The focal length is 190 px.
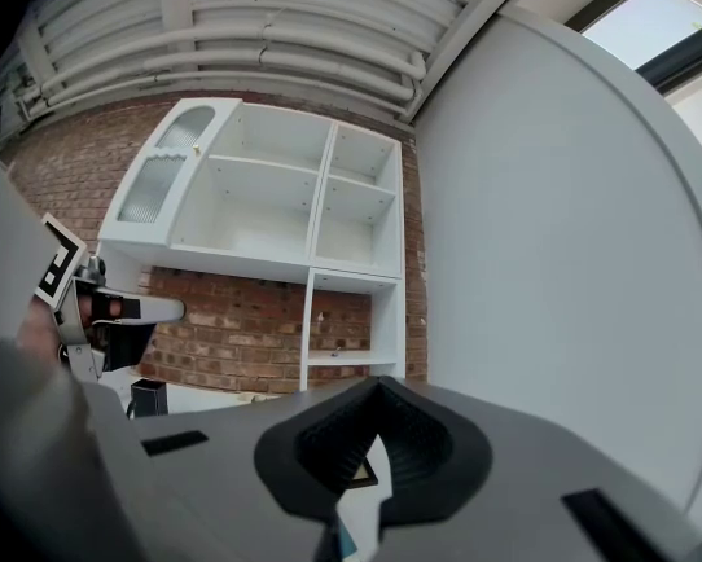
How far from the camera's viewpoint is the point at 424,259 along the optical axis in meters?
1.016

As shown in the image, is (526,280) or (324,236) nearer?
(526,280)

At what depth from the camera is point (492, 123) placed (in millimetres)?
565

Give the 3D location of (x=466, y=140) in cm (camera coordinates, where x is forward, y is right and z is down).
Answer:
(72.5, 54.1, -69.1)

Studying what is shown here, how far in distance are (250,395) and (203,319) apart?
0.346 meters

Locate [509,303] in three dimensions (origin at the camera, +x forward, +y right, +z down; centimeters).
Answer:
(50.2, 50.2, 7.4)

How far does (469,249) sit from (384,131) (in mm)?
1096

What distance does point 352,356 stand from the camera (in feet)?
1.898

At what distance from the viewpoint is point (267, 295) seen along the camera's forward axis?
77.1 cm

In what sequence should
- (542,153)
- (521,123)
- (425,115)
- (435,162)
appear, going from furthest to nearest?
(425,115)
(435,162)
(521,123)
(542,153)

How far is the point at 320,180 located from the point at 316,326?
1.808 feet

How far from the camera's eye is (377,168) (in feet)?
2.957

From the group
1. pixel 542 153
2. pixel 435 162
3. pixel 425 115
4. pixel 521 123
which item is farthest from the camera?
pixel 425 115

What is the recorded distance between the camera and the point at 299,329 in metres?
0.774

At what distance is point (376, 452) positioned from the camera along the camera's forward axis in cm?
41.2

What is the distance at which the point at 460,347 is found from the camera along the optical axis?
0.685 meters

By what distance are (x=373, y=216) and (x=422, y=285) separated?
17.38 inches

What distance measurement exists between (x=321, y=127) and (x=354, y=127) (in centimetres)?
13.8

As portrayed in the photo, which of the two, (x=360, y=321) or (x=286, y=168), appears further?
(x=360, y=321)

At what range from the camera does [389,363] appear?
1.765 ft

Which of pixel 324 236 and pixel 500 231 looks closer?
pixel 500 231

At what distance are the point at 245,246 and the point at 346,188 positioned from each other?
44.1cm

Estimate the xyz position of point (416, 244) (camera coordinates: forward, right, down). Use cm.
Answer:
(102.9, 35.8, -20.6)
